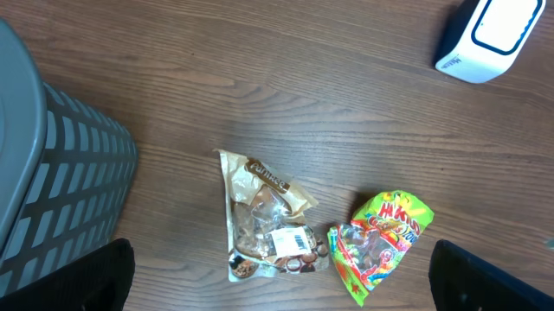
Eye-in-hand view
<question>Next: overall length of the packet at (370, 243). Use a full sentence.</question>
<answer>Judging from the image, the packet at (370, 243) is about 155 mm long.</answer>
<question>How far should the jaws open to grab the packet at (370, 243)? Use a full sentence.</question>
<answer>For the packet at (370, 243), the width is 92 mm.</answer>
